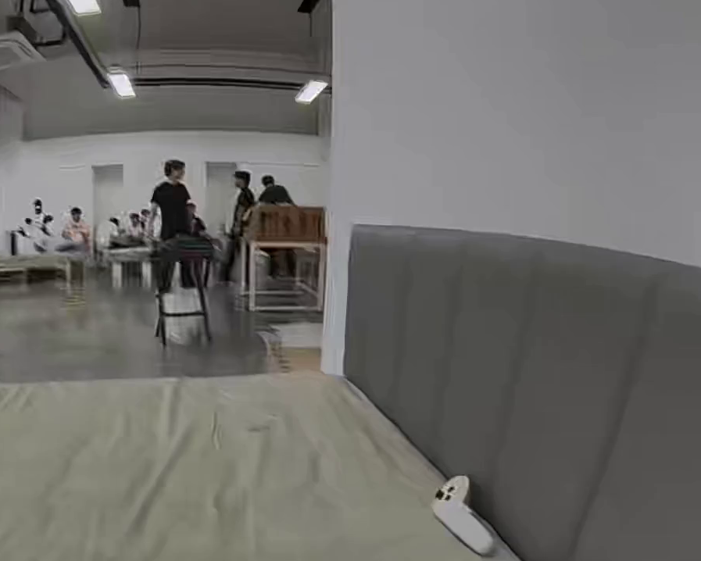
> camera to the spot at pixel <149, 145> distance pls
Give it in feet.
22.2ft
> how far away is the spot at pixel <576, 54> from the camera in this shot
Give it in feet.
1.7ft
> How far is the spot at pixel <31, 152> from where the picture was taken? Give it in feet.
19.9ft
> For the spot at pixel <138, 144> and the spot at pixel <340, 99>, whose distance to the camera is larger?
the spot at pixel <138, 144>
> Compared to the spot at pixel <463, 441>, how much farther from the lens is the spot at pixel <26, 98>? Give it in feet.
17.5ft
